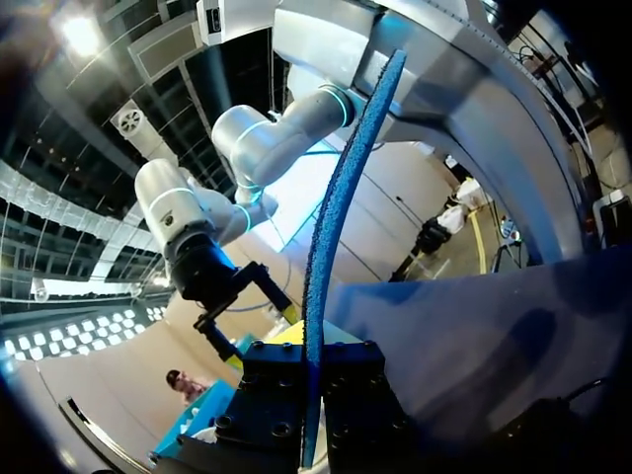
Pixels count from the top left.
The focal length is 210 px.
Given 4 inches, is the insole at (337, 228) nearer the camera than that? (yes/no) yes
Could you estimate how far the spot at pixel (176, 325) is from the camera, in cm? 220.7 centimeters
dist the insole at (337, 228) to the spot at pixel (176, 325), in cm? 306.0 centimeters
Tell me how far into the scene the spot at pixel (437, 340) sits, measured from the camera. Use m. 0.236 meters
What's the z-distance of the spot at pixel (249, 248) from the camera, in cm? 224.3 centimeters
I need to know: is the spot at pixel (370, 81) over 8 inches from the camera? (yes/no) yes
